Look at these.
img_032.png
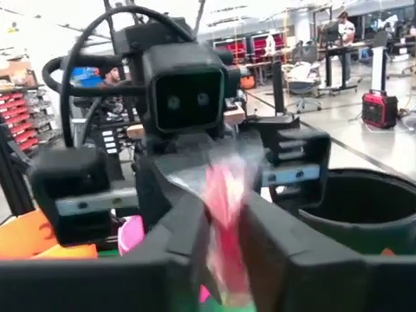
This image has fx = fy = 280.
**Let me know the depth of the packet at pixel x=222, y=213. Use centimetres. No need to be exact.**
9 cm.

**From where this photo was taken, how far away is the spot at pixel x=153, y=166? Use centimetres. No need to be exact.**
16 cm.

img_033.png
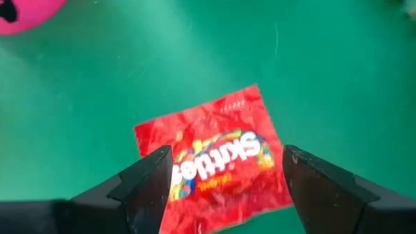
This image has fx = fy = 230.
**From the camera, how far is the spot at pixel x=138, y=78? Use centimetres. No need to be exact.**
17 cm.

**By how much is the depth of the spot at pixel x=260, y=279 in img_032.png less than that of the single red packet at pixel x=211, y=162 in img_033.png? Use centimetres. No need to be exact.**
6 cm.

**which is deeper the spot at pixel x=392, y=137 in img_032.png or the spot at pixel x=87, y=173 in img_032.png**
The spot at pixel x=392, y=137 in img_032.png.

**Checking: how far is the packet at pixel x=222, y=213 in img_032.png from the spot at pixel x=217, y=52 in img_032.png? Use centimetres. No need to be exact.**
12 cm.

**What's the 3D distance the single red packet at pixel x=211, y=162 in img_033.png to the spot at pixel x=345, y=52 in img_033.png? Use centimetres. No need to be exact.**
12 cm.

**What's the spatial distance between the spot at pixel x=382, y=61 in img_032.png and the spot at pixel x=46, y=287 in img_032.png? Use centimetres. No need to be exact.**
479 cm.

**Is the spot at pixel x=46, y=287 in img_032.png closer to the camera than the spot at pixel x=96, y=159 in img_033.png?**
Yes.

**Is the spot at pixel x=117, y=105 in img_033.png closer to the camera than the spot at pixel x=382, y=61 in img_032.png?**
Yes.

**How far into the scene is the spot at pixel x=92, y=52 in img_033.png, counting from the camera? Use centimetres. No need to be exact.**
18 cm.

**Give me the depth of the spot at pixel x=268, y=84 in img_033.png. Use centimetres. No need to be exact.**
15 cm.

